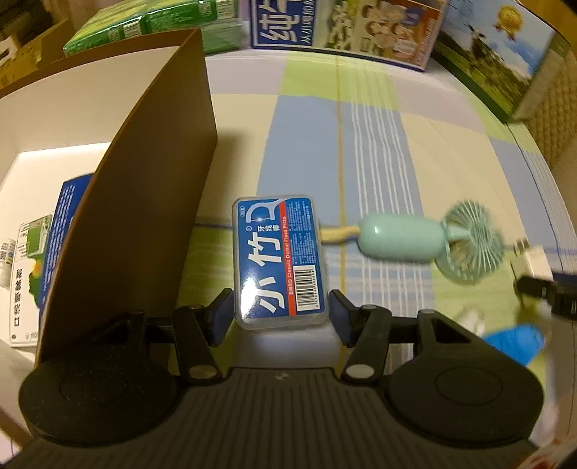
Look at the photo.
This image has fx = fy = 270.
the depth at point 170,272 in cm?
16.2 cm
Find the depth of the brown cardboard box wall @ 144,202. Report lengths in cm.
12.1 cm
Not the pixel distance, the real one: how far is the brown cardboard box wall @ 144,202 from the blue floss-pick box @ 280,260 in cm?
8.3 cm
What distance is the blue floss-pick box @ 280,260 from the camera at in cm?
15.8 cm
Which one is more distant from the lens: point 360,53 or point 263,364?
Point 360,53
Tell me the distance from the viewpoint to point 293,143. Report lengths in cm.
25.0 cm
